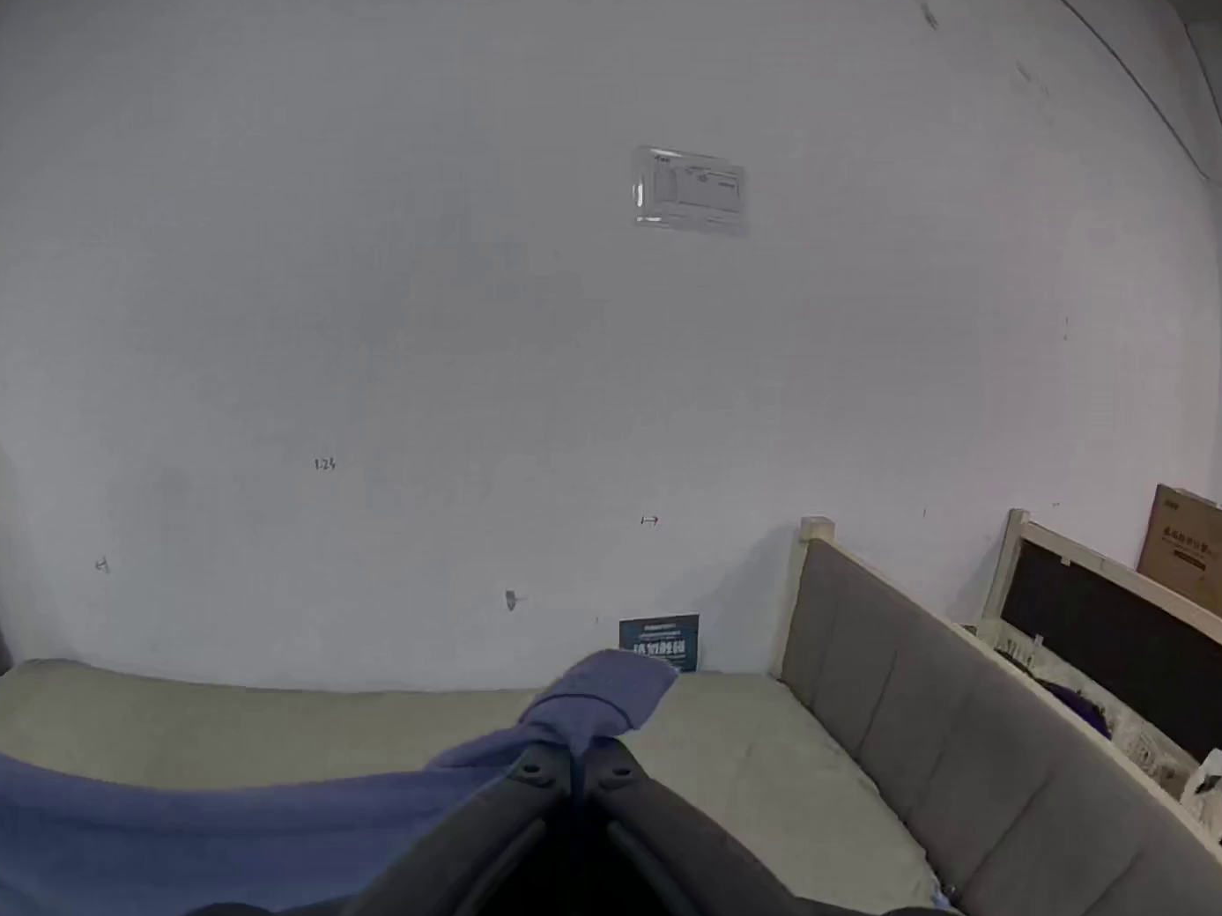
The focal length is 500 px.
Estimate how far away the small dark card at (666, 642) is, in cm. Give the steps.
Actual span ≈ 17.5 cm
Edge pixels: (619, 642), (698, 642)
Span in the image = 698 - 619 = 79 px
Distance from the camera = focal length * actual span / span in the image = 500 * 17.5 / 79 = 110.8 cm
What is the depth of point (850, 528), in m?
1.040
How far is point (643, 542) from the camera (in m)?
0.972
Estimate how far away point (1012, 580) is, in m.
1.179
